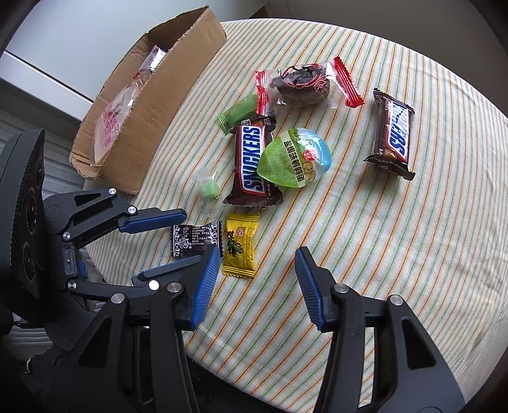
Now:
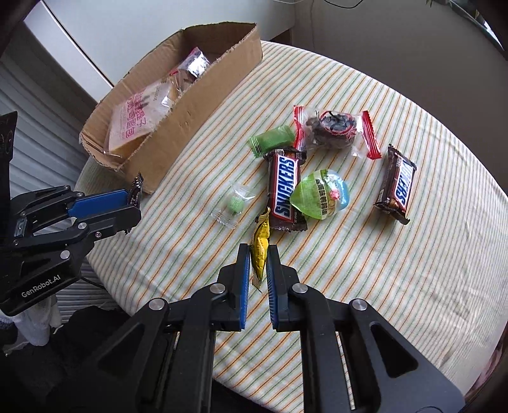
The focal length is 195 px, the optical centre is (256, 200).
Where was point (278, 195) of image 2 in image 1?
[243, 169]
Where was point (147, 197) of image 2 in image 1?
[134, 198]
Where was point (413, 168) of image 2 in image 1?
[408, 111]
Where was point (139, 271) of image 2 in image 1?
[134, 271]
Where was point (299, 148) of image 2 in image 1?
[265, 113]
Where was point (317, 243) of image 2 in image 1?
[301, 217]
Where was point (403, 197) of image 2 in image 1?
[401, 145]
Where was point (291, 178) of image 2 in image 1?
[257, 147]
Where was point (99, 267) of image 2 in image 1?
[104, 270]
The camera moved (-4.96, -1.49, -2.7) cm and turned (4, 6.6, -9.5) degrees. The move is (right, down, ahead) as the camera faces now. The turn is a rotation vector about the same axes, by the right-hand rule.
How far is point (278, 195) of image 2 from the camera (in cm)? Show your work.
In image 1: (243, 169)
Lens distortion: small
Without the rotation = (243, 169) rotated by (-4, -6.6, 9.5) degrees = (225, 179)
Shift in x = 225 - 278 = -53 px
Pixels from centre = 225 - 256 = -31 px
Depth = (focal length × move right - pixels from centre × move ahead) / shift = (195 × (-4.96) - (-31) × (-2.7)) / (-53) = (-967.2 - 83.7) / (-53) = -1050.9 / (-53) = 19.8 cm
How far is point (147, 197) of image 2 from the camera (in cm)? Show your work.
In image 1: (134, 198)
Lens distortion: too large to triangulate
Estimated depth ≈ 26.3 cm
